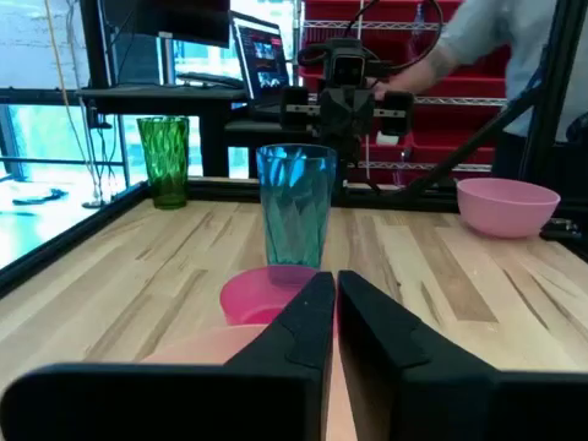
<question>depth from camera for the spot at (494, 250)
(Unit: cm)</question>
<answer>Approximately 57.4 centimeters.</answer>
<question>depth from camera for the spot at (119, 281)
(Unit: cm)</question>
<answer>Approximately 46.3 centimeters.</answer>
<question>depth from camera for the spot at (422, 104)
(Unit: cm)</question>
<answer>Approximately 215.1 centimeters.</answer>
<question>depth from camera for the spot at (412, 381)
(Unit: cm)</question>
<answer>Approximately 5.4 centimeters.</answer>
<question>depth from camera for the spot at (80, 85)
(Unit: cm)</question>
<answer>Approximately 314.6 centimeters.</answer>
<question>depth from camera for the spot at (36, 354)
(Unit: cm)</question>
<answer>Approximately 33.1 centimeters.</answer>
